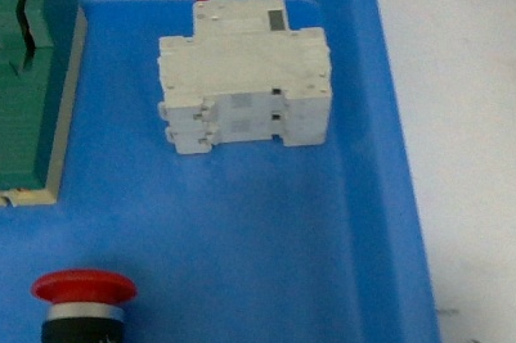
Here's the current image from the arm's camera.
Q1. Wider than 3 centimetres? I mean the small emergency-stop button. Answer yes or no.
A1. no

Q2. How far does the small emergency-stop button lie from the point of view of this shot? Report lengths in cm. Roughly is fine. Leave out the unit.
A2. 18

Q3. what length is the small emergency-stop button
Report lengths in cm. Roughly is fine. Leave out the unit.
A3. 4

